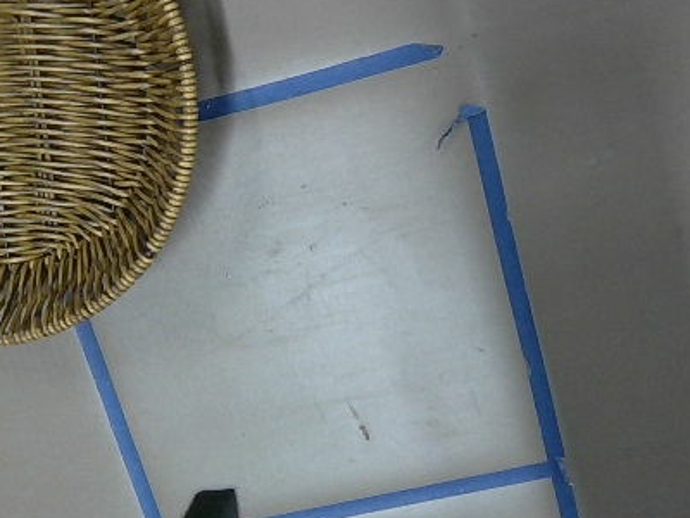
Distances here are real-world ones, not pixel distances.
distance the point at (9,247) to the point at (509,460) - 293 millimeters.
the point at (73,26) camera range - 406 millimeters.
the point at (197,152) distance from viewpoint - 421 millimeters.
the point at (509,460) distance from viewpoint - 442 millimeters.
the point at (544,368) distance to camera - 426 millimeters.
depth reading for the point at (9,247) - 441 millimeters.
